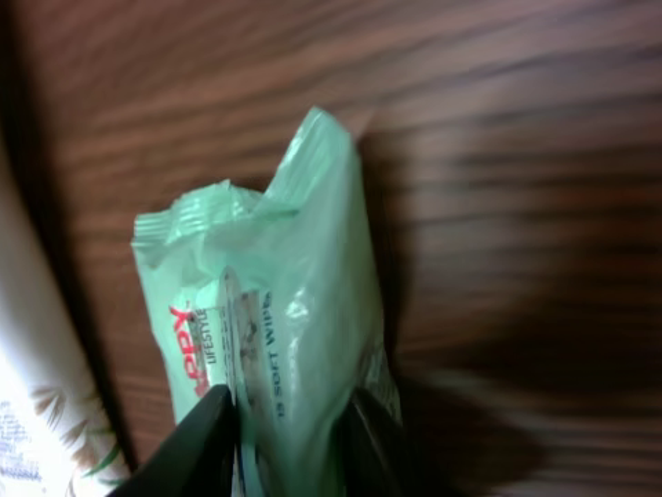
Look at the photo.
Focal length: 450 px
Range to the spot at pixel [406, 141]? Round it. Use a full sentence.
Seen from the camera, the spot at pixel [406, 141] lies at a depth of 11 centimeters.
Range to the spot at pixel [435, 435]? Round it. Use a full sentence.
Seen from the camera, the spot at pixel [435, 435] lies at a depth of 12 centimeters.
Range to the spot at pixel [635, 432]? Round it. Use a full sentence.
Seen from the camera, the spot at pixel [635, 432] lies at a depth of 10 centimeters.
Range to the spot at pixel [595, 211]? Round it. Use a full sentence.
Seen from the camera, the spot at pixel [595, 211] lies at a depth of 9 centimeters.
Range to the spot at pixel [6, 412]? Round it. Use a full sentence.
Seen from the camera, the spot at pixel [6, 412] lies at a depth of 14 centimeters.
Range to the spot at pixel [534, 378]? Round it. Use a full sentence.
Seen from the camera, the spot at pixel [534, 378] lies at a depth of 10 centimeters.
